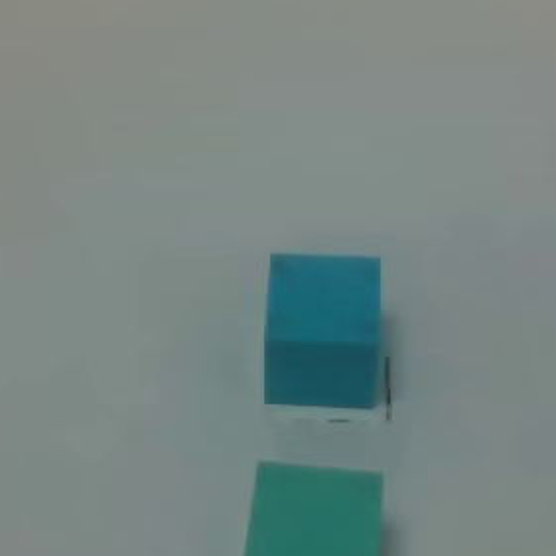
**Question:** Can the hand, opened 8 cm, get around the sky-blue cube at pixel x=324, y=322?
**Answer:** Yes

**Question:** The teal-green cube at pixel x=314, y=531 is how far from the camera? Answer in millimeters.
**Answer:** 370

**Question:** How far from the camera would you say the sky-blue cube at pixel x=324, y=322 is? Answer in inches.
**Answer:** 16.4

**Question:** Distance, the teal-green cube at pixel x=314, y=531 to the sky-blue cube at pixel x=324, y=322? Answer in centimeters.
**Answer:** 8.2

